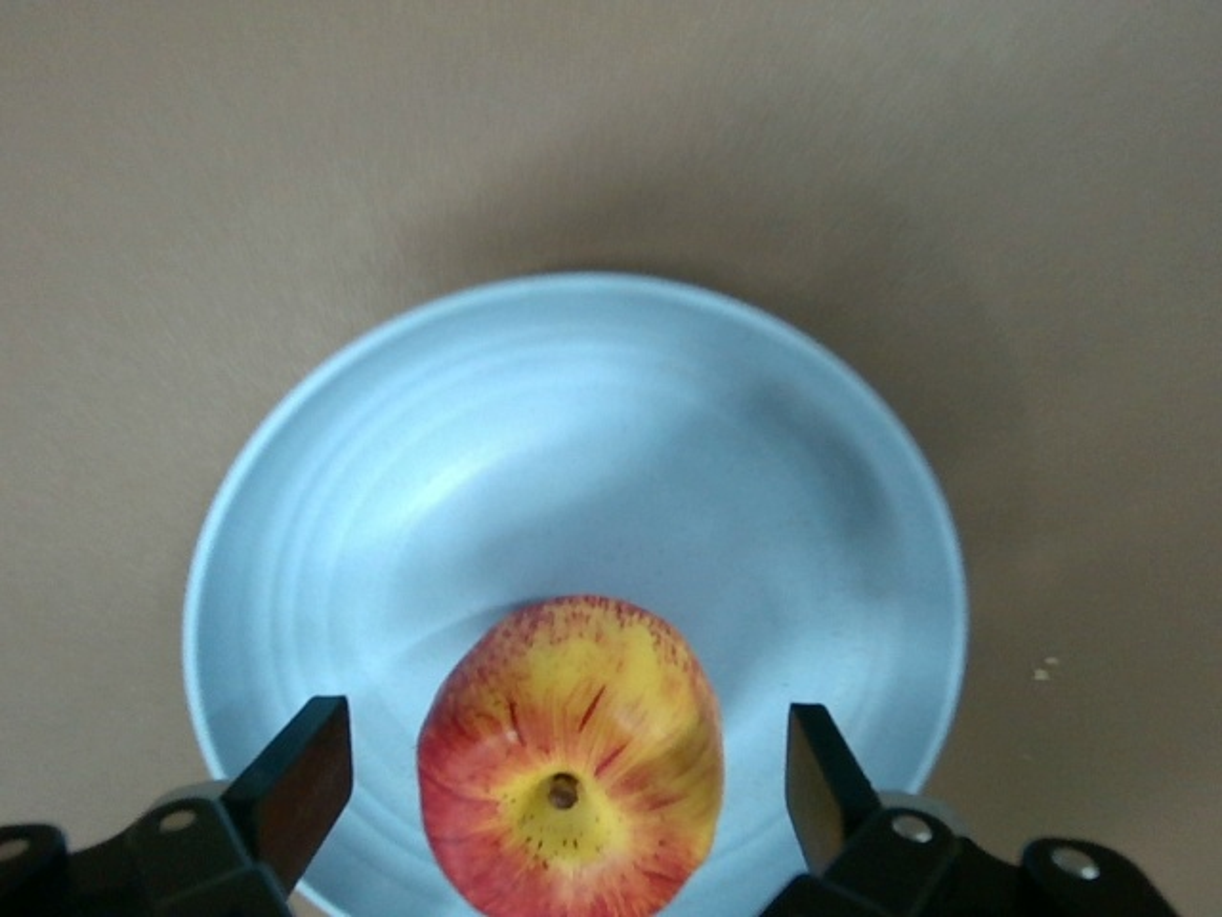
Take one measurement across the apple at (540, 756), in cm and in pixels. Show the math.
True size ≈ 6.7 cm
Edge pixels: (419, 756), (722, 756)
Apparent size = 722 - 419 = 303 px
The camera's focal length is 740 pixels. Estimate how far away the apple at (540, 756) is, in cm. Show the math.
Depth = focal length · true size / apparent size = 740 · 6.7 / 303 = 16.4 cm
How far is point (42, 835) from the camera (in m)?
0.10
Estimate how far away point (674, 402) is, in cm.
19.4
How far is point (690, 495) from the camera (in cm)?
20.4
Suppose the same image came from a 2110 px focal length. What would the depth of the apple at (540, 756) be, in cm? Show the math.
Depth = focal length · true size / apparent size = 2110 · 6.7 / 303 = 46.7 cm
